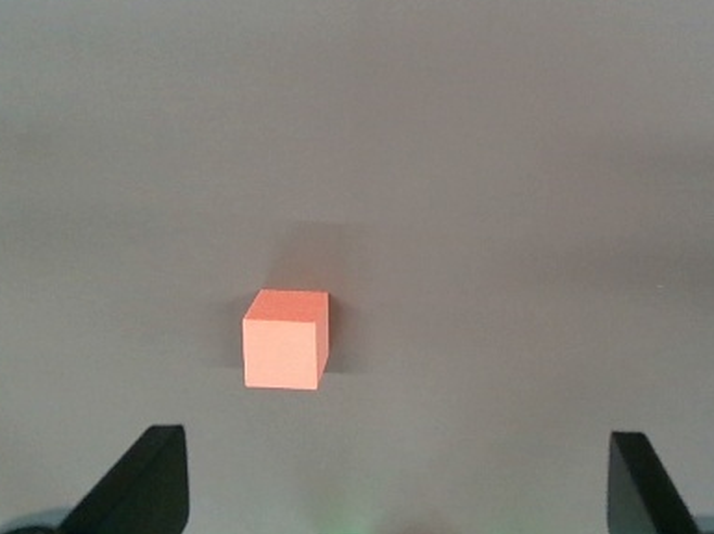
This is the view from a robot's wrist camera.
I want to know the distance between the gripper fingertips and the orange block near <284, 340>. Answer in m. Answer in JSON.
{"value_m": 0.448}
